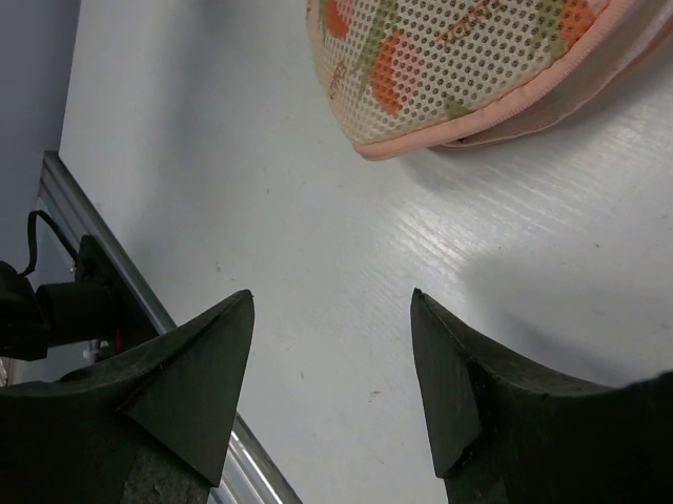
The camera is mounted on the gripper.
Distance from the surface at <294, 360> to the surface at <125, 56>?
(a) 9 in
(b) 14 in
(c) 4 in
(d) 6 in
(b) 14 in
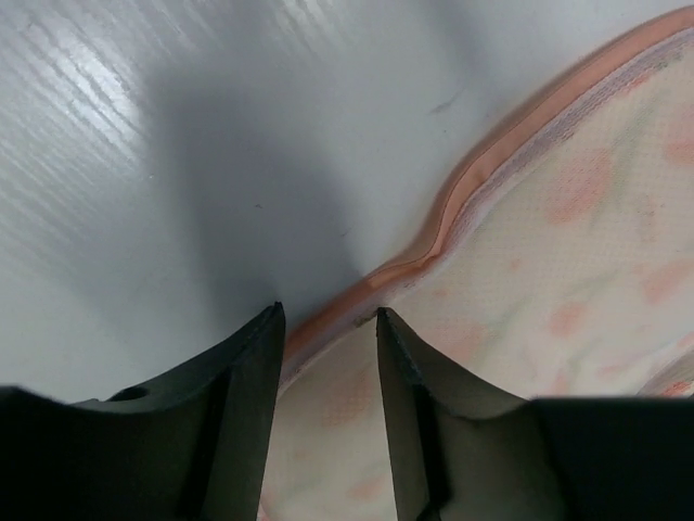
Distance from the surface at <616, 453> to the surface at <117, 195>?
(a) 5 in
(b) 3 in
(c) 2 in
(a) 5 in
